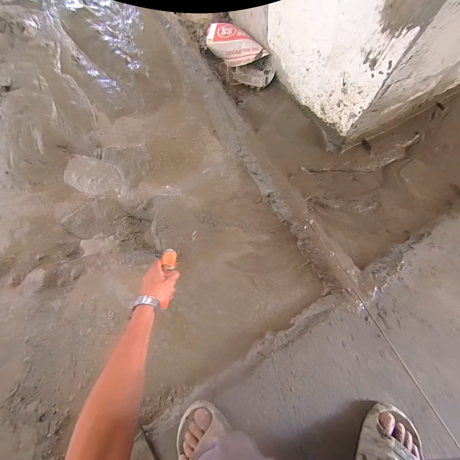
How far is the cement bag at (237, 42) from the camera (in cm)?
77.8
